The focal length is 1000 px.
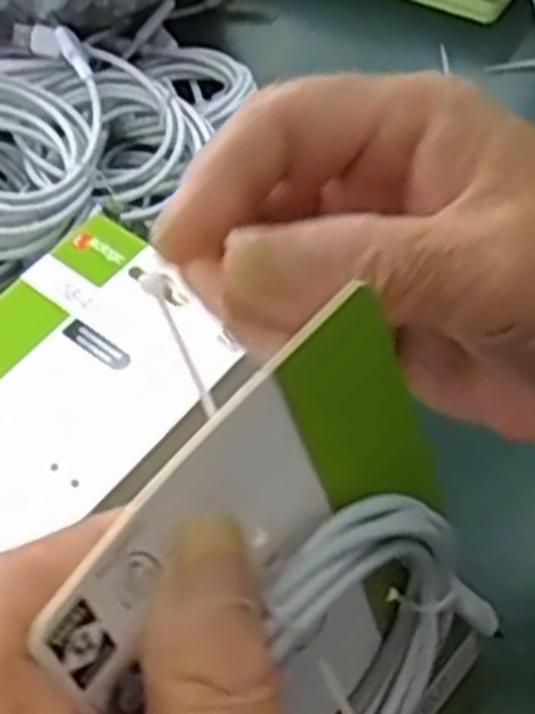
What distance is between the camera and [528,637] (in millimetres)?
356

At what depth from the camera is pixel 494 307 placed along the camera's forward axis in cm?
21.7

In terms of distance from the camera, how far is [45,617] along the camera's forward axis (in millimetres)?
167

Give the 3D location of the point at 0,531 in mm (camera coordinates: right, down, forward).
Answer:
(-94, 61, 352)

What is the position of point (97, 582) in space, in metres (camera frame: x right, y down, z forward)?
(-0.030, 0.040, 0.175)

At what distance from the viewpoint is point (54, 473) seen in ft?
1.187

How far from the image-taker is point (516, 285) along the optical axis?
0.704ft

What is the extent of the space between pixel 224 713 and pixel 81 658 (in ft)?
0.088

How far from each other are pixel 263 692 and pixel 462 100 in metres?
0.144

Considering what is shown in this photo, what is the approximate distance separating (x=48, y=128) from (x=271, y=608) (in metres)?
0.317

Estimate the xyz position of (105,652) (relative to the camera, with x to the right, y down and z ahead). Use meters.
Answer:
(-0.029, 0.053, 0.180)

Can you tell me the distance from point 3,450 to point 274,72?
1.089 ft

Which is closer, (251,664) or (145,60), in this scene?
(251,664)

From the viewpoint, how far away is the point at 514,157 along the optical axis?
235 millimetres

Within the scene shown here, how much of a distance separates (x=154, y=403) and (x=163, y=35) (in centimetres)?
27.0

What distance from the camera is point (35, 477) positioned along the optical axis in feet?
1.186

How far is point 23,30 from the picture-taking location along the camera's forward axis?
50.7 centimetres

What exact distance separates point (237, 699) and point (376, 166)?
0.131 metres

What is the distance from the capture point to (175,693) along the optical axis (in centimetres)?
17.4

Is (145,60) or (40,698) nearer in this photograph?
(40,698)
